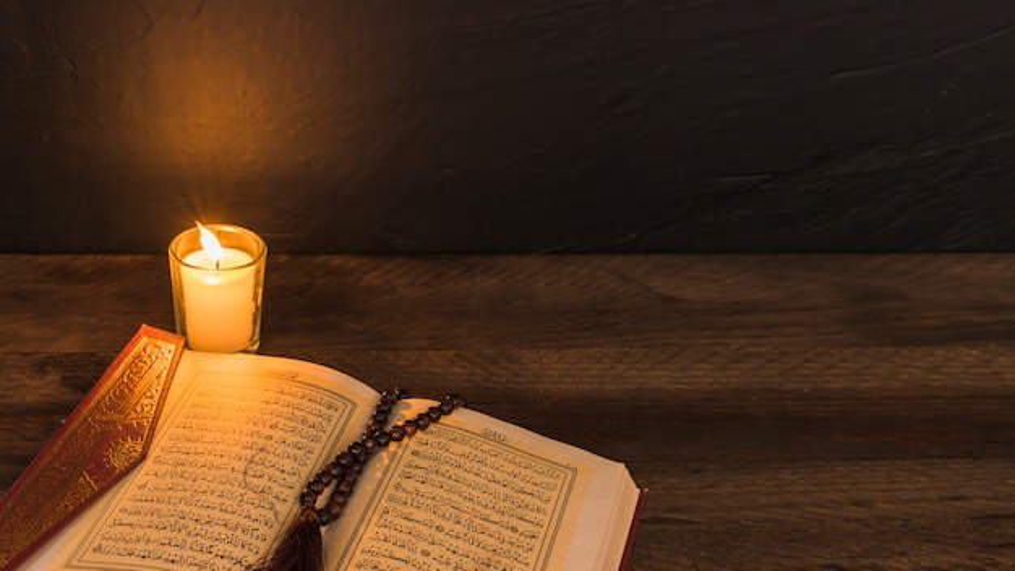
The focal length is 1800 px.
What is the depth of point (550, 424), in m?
0.925
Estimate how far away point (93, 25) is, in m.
0.965
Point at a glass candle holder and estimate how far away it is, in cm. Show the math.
Location: (218, 287)
Endpoints: (213, 224), (222, 351)
Size in the image = sqrt((222 - 213)**2 + (351 - 224)**2) = 127 px
Actual size ~ 6.6 cm
Depth = focal length * actual size / size in the image = 1800 * 6.6 / 127 = 93.5 cm
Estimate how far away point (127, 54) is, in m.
0.974
